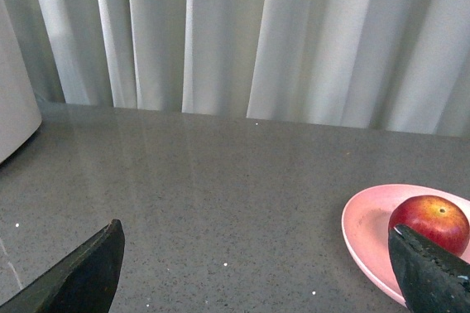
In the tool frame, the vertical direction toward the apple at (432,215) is down.
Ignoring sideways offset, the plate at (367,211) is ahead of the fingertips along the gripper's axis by 28.7 cm.
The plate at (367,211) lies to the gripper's right.
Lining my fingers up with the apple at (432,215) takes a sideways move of 22.3 cm right.
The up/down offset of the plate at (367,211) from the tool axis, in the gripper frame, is 21.7 cm down.
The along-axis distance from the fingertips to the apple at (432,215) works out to 20.7 cm.
